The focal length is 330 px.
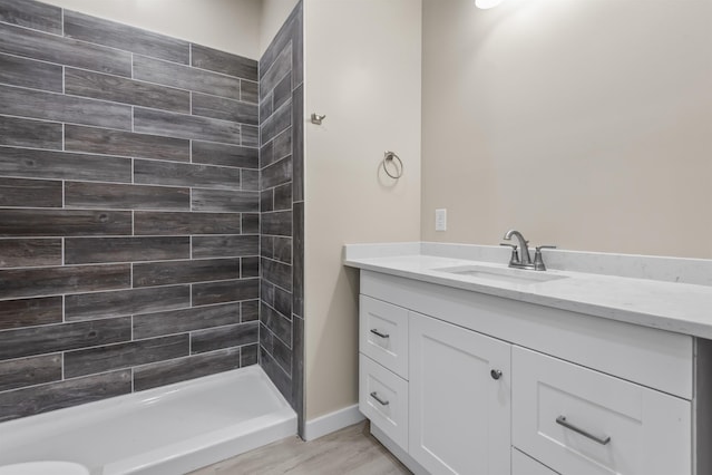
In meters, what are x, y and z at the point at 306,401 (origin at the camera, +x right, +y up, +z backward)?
(-0.24, -0.82, -1.64)

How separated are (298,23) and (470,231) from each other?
54.1 inches

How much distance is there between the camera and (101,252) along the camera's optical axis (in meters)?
1.81

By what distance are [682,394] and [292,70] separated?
73.3 inches

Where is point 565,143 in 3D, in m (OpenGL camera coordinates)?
(0.85, 0.38, -1.35)

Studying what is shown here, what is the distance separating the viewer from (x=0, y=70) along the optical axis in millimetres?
1588

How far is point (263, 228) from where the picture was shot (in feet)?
7.26

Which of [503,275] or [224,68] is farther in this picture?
[224,68]

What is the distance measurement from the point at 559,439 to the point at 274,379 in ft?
5.21

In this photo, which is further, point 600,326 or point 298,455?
point 298,455

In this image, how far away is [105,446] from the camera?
5.18ft

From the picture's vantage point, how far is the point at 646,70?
1138mm

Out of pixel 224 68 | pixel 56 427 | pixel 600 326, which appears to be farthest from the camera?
pixel 224 68

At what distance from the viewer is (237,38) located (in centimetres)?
220

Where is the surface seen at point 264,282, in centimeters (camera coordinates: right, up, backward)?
(-61, -30, -220)

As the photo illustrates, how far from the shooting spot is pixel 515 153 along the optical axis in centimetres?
153

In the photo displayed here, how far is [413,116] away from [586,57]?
90 centimetres

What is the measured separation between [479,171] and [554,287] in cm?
87

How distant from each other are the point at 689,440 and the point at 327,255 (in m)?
1.35

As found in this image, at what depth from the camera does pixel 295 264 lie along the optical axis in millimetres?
1695

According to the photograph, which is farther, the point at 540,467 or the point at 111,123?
the point at 111,123

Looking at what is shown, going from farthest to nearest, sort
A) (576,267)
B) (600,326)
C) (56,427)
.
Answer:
1. (56,427)
2. (576,267)
3. (600,326)

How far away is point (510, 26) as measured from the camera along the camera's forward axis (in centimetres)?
154
